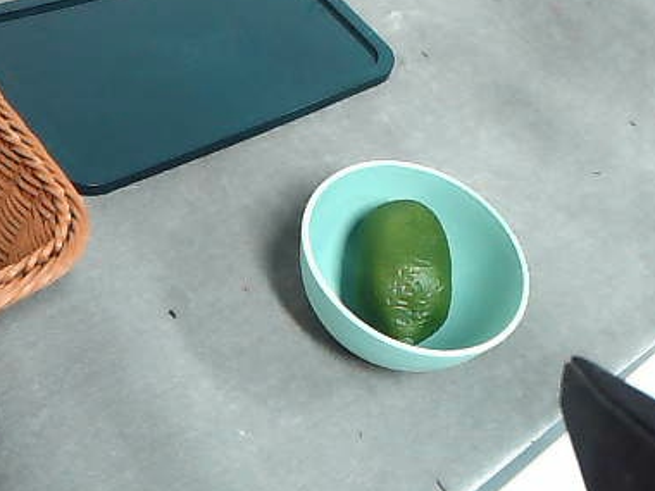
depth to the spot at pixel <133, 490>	34.9 cm
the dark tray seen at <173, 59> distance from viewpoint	50.6 cm
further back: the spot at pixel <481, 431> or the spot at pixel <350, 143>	the spot at pixel <350, 143>
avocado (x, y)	<405, 269>
